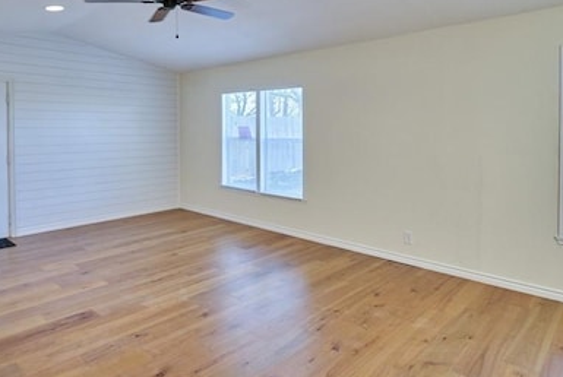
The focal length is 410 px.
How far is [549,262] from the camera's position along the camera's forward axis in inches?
143

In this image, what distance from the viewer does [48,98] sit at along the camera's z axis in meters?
5.56

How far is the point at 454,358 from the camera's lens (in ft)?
9.07

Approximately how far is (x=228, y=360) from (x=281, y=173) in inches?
130

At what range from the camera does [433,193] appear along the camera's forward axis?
13.9 ft

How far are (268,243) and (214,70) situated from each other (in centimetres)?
293

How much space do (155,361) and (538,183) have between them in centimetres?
332

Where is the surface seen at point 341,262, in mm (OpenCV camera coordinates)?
(643, 770, 4573)

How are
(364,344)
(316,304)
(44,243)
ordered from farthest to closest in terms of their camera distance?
(44,243), (316,304), (364,344)

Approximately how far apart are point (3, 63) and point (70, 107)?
39.1 inches

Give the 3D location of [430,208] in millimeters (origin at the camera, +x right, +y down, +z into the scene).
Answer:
(1516, 178, 4270)

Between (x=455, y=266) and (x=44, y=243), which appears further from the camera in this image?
(x=44, y=243)

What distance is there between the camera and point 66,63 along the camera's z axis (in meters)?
5.65

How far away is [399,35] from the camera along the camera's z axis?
165 inches

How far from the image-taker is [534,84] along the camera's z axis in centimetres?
347

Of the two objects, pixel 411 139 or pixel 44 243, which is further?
pixel 44 243

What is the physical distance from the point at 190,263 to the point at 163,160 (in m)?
3.04

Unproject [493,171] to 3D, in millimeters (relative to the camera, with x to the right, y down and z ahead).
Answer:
(1942, -173, 3818)

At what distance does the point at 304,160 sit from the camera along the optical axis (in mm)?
5340

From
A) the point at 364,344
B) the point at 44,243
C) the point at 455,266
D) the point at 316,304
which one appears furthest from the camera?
the point at 44,243

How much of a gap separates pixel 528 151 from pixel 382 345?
212 centimetres

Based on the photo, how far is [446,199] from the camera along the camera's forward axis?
4.14m

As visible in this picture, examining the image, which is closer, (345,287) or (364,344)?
(364,344)
